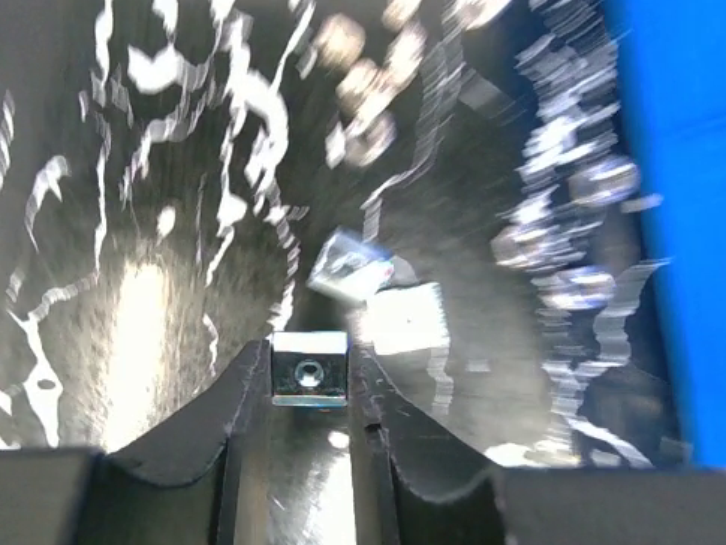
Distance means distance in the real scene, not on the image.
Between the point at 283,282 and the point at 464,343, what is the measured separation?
63 millimetres

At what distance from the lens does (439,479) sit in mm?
70

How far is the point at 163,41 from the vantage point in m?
0.18

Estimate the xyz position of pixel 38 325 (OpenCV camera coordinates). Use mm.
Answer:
(-105, 17, 180)

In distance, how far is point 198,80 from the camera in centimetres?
18.4

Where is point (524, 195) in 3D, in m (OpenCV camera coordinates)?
(0.052, -0.025, 0.195)

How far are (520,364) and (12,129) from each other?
18.1 cm

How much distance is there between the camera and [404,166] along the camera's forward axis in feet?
0.63

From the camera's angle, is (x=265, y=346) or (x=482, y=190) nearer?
(x=265, y=346)

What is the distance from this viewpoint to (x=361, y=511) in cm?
9.1

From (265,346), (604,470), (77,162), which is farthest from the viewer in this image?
(77,162)

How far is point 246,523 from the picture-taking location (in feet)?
0.26

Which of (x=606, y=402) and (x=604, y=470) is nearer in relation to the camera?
(x=604, y=470)

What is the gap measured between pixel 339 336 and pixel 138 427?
0.08 metres

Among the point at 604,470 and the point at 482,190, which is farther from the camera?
the point at 482,190

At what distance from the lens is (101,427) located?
0.18m

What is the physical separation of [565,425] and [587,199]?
75 mm

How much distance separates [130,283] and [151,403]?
0.04 metres

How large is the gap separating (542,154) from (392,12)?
0.07 meters

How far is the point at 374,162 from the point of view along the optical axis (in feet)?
0.62

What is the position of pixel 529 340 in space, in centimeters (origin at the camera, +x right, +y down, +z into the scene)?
(5.5, 2.3, 19.7)

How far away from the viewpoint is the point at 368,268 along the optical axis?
19.0 centimetres

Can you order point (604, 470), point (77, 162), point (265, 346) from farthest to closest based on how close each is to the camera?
point (77, 162)
point (265, 346)
point (604, 470)
